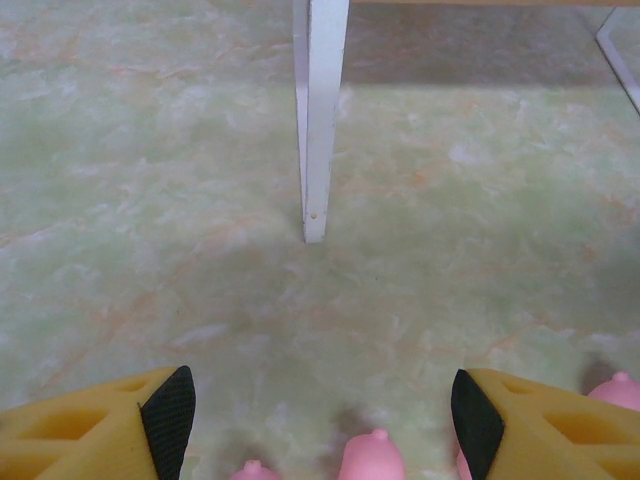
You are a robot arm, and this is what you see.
Query: Quick one: fingertip distance to the white shelf leg at (315, 120)?
Result: Around 10.0 centimeters, I'd say.
